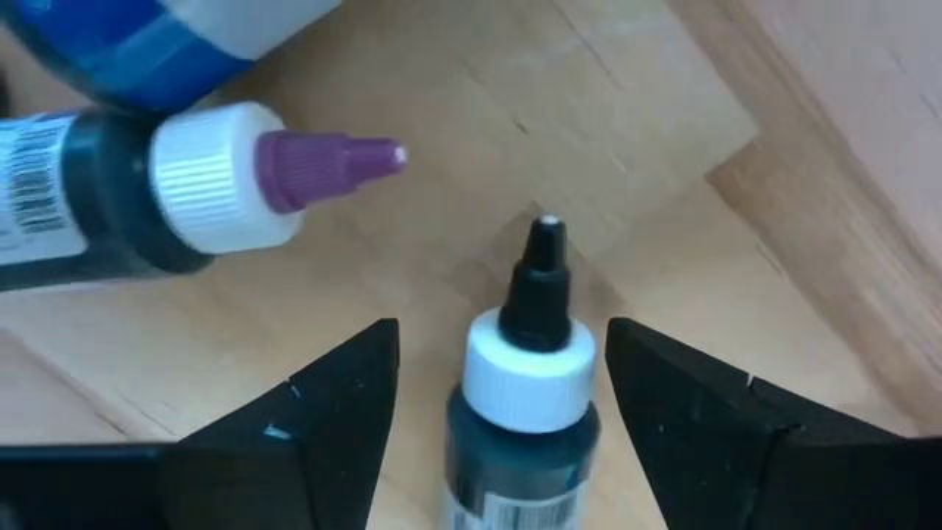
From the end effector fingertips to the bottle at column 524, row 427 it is 2 cm.
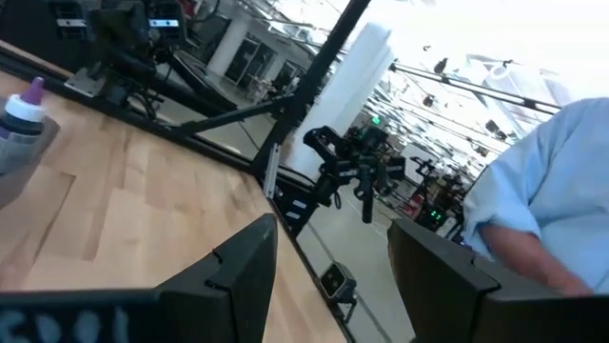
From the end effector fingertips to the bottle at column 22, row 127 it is 33 cm.
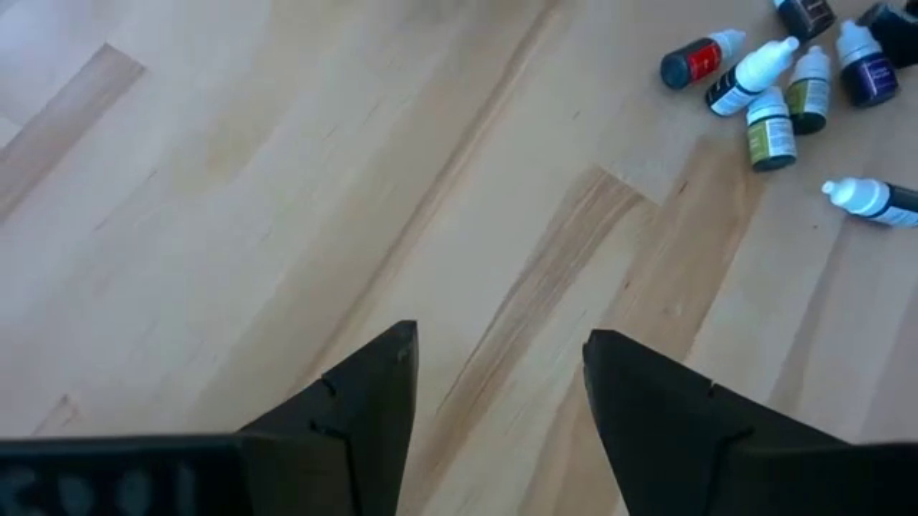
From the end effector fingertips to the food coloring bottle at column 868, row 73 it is 28 cm.
